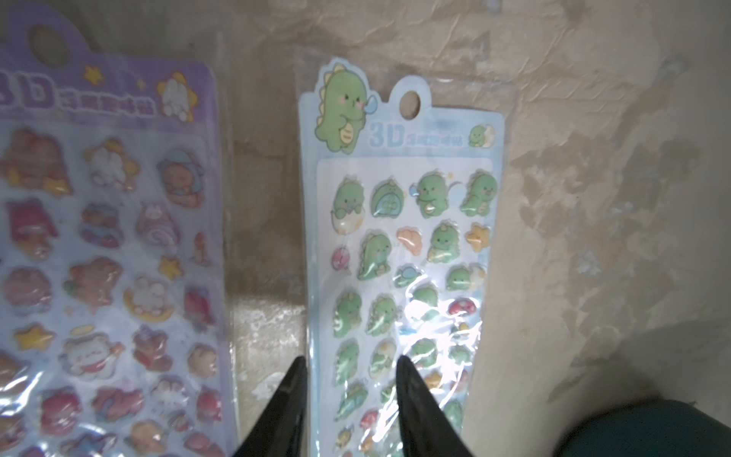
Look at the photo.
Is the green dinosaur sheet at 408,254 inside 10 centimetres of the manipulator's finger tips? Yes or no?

yes

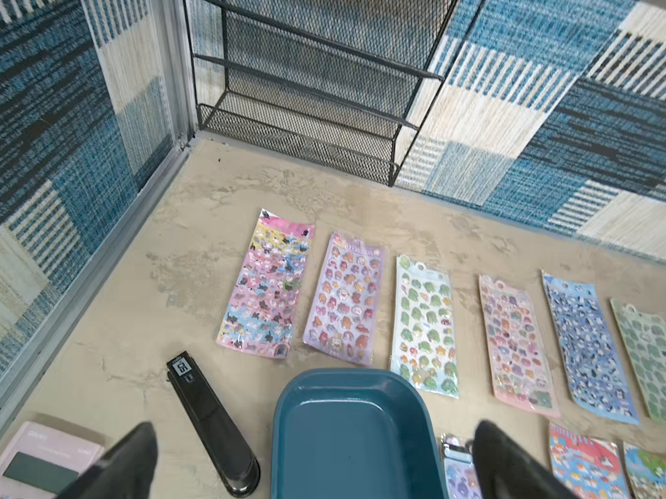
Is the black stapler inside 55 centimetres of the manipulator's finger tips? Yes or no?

yes

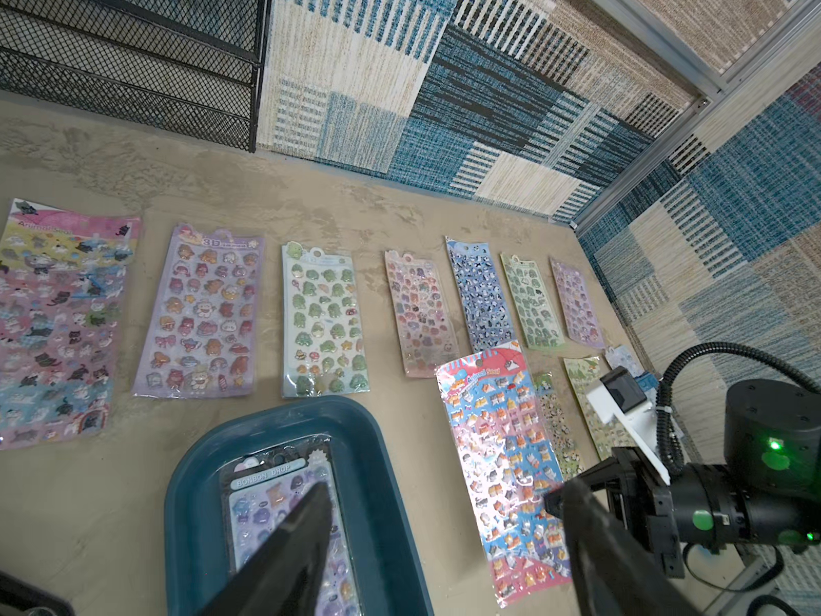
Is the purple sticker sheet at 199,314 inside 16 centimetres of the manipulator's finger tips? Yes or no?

no

